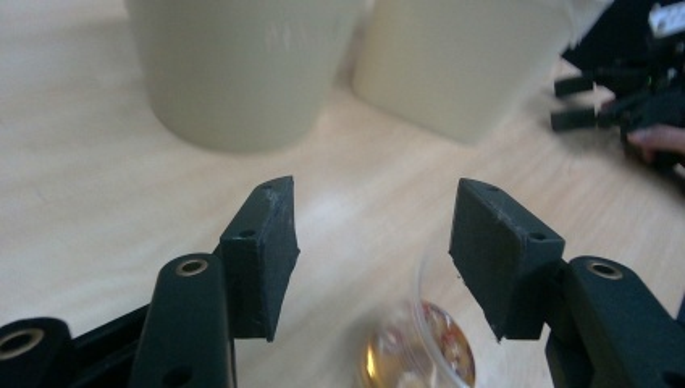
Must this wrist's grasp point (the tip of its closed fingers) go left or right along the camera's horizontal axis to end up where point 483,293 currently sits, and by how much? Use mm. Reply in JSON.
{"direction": "right", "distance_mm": 26}

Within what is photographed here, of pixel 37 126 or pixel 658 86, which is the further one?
pixel 658 86

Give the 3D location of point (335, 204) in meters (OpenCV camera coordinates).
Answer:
(-0.005, 0.007, 0.244)

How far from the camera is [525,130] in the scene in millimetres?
366

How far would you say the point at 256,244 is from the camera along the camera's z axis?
0.073 m

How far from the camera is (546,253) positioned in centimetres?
7.3

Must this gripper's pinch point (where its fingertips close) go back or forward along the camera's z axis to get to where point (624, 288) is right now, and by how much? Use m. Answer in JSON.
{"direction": "back", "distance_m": 0.051}

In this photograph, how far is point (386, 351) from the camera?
0.167 m

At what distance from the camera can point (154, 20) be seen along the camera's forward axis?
0.616 feet

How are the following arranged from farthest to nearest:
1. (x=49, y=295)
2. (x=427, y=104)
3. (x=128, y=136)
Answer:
(x=427, y=104)
(x=128, y=136)
(x=49, y=295)

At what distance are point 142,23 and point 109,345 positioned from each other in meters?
0.194

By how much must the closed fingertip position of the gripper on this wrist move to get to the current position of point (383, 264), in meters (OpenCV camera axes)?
(0.017, 0.037, 0.112)

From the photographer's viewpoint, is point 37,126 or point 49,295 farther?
point 37,126

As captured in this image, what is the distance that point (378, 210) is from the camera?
0.251 m

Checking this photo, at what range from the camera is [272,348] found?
0.587ft

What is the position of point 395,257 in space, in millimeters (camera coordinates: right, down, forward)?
(34, 41, 231)

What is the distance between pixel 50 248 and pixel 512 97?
1.080 ft

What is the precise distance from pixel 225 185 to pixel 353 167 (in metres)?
0.095

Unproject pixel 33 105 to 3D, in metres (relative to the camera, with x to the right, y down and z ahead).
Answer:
(-0.200, -0.057, 0.225)

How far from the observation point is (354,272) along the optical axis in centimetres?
21.7

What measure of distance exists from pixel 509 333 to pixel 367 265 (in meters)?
0.144

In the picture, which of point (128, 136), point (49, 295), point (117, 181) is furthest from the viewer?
point (128, 136)

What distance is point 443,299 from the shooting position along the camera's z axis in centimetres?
22.2

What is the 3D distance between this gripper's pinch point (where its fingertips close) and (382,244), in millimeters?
125

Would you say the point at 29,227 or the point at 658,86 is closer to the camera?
the point at 29,227

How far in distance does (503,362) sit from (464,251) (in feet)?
0.490
